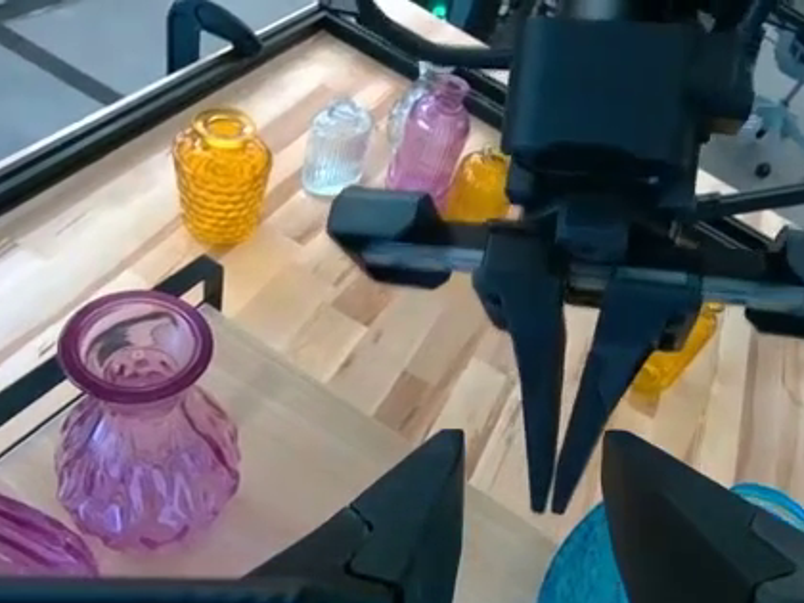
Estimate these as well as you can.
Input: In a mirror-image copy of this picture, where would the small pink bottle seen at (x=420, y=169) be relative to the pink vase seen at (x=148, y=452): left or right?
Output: left
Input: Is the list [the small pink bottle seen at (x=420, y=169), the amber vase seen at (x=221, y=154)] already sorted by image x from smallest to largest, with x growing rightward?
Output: no
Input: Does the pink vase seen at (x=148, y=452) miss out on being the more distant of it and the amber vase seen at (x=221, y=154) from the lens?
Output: yes
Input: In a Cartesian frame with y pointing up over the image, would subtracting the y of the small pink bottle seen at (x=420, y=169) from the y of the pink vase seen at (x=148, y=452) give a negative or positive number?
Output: negative
